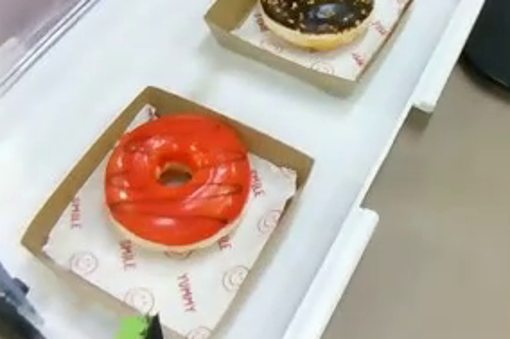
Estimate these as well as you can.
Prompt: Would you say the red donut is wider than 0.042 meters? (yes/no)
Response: yes

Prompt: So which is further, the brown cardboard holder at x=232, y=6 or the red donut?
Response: the brown cardboard holder

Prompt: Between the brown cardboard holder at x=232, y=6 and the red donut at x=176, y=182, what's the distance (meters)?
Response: 0.171 meters

